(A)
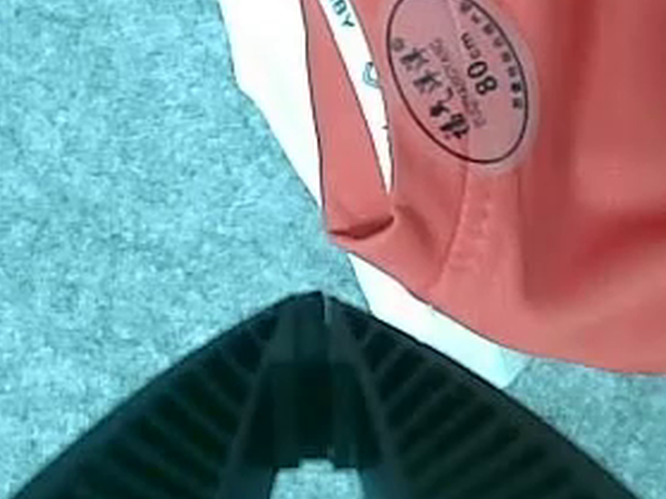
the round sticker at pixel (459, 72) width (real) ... 2.2 centimetres
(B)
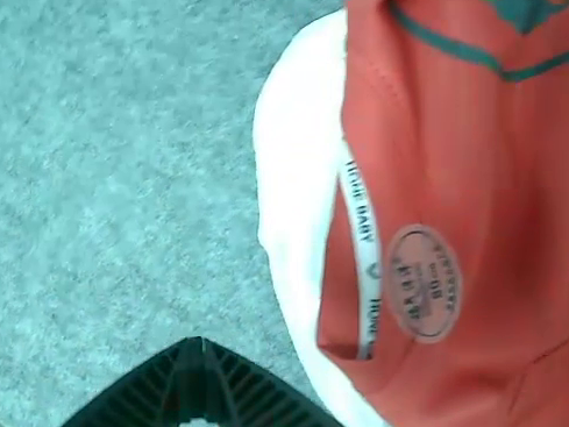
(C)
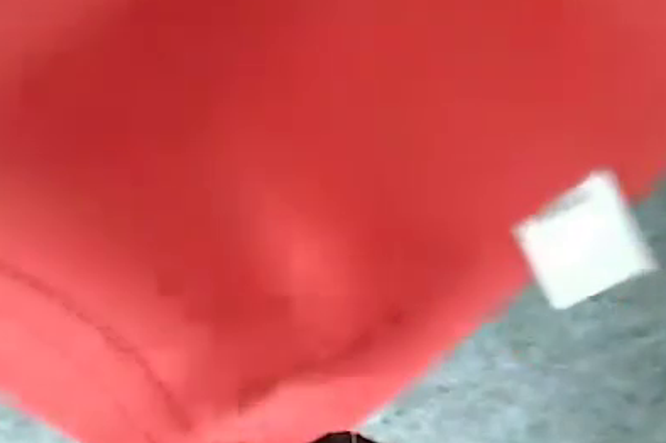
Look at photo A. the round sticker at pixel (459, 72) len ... 3.3 centimetres
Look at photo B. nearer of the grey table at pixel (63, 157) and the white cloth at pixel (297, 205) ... the white cloth
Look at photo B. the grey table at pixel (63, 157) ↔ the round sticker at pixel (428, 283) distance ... 16.1 centimetres
